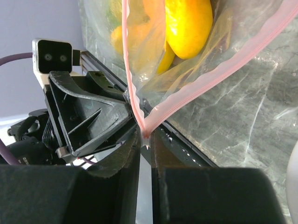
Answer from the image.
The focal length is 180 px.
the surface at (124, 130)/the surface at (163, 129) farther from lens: surface at (163, 129)
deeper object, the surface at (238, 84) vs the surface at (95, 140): surface at (238, 84)
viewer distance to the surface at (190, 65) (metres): 0.23
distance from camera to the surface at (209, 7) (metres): 0.17
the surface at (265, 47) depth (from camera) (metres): 0.16
